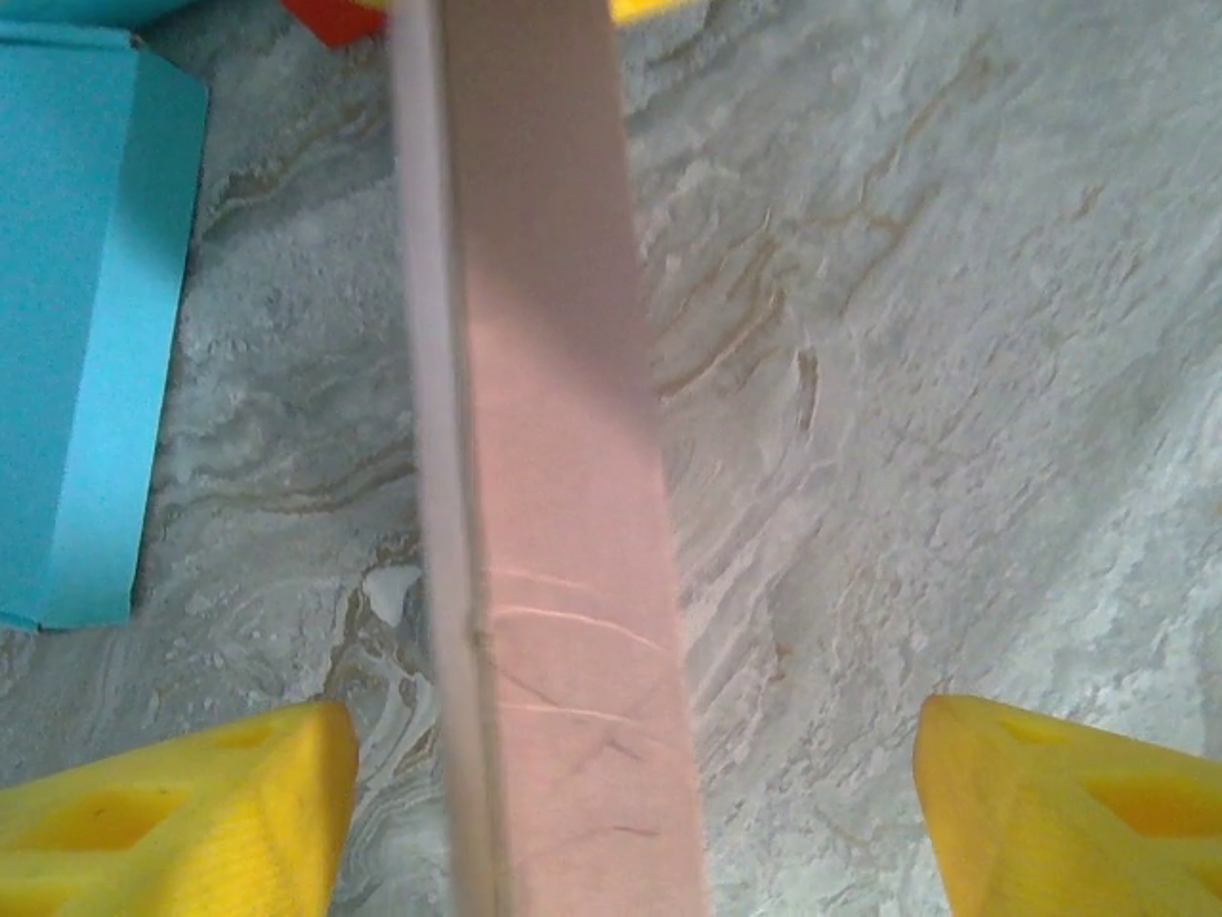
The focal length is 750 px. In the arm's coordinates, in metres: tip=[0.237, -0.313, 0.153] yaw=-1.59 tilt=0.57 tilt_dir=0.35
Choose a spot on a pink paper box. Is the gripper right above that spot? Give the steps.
Pink paper box: pixel (554, 476)
Going straight down, the gripper lands at: (734, 611)
Gap right in the image ≈ -0.009 m
Gap up in the image ≈ 0.033 m
Image right, in the arm's axes = (cos(yaw), sin(yaw)) = (cos(-1.59), sin(-1.59)) = (-0.019, -1.000)
Image up, in the arm's axes = (-sin(yaw), cos(yaw)) = (1.000, -0.019)
Move = gap right × image right + gap up × image up = -0.009 × (-0.019, -1.000) + 0.033 × (1.000, -0.019) = (0.033, 0.008) m
Target = tip + move = (0.237, -0.313) + (0.033, 0.008) = (0.270, -0.305) m
Length of the move = √(0.033² + 0.008²) = 0.034 m
Lined up (within 0.02 m)? 0.034 ≥ 0.02, so no
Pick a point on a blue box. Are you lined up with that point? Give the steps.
Blue box: pixel (77, 327)
Going straight down, the gripper lands at: (734, 611)
Gap right in the image ≈ -0.208 m
Gap up in the image ≈ 0.091 m
Image right, in the arm's axes = (cos(yaw), sin(yaw)) = (cos(-1.59), sin(-1.59)) = (-0.019, -1.000)
Image up, in the arm's axes = (-sin(yaw), cos(yaw)) = (1.000, -0.019)
Move = gap right × image right + gap up × image up = -0.208 × (-0.019, -1.000) + 0.091 × (1.000, -0.019) = (0.095, 0.206) m
Target = tip + move = (0.237, -0.313) + (0.095, 0.206) = (0.332, -0.107) m
Length of the move = √(0.095² + 0.206²) = 0.227 m
Lined up (within 0.02 m)? 0.227 ≥ 0.02, so no
